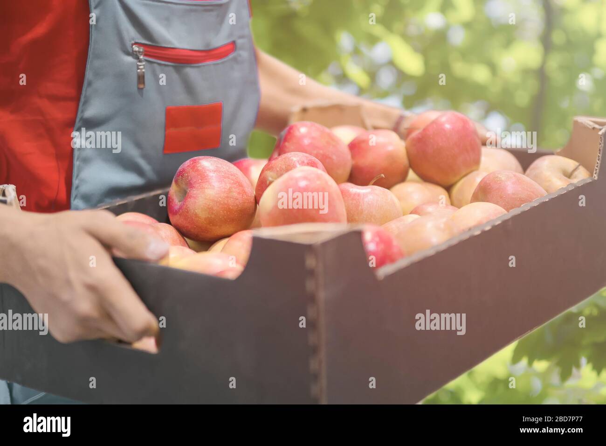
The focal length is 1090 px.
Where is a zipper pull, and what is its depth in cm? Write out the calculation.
Position in the image: (140, 66)
Edges: (137, 45), (142, 88)
Span in pixels = sqrt((142 - 137)^2 + (88 - 45)^2) = 43 px
True span: about 4.6 cm
Depth = focal length * true span / span in pixels = 1090 * 4.6 / 43 = 116.6 cm
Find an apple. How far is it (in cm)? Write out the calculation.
Position in the image: (302, 199)
Edges: (258, 203), (341, 196)
Span in pixels = sqrt((341 - 258)^2 + (203 - 196)^2) = 83 px
True span: about 7.7 cm
Depth = focal length * true span / span in pixels = 1090 * 7.7 / 83 = 101.1 cm
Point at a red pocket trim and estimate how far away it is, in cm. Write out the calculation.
Position in the image: (193, 127)
Edges: (164, 137), (222, 117)
Span in pixels = sqrt((222 - 164)^2 + (137 - 117)^2) = 61 px
True span: about 7.0 cm
Depth = focal length * true span / span in pixels = 1090 * 7.0 / 61 = 125.1 cm
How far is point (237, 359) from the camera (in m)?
0.88
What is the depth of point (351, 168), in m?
1.24
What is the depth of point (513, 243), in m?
1.01
